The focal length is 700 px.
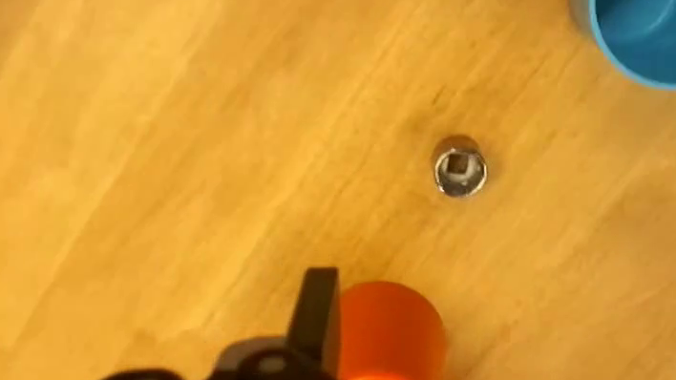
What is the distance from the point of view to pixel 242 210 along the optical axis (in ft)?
1.332

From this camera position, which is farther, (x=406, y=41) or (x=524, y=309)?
(x=524, y=309)

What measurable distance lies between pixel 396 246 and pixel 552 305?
0.100 metres

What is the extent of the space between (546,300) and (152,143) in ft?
0.797

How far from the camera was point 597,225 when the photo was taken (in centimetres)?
38.8

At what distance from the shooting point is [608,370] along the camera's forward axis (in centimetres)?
41.6

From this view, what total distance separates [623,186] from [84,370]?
1.125 feet

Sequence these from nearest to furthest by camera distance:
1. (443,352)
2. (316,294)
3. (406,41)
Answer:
(316,294)
(406,41)
(443,352)

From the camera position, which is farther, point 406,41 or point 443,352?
point 443,352

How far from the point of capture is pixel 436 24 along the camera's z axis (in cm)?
36.5

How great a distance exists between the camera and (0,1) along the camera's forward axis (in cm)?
38.5

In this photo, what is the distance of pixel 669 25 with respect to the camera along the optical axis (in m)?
0.346

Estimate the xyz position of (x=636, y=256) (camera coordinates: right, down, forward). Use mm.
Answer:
(173, 38, 392)

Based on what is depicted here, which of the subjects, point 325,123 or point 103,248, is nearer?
point 325,123

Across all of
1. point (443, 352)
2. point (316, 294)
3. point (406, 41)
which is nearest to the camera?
point (316, 294)

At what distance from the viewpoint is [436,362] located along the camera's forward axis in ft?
1.245

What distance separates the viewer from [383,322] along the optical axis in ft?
1.236

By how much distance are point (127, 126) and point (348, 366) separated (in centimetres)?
17.8

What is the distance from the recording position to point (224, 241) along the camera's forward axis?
0.413 metres

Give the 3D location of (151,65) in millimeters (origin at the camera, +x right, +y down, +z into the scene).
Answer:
(-98, -66, 386)

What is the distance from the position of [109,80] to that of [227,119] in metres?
0.065

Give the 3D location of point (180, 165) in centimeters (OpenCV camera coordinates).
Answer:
(-8.6, -1.3, 40.1)

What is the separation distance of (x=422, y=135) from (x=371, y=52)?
52mm
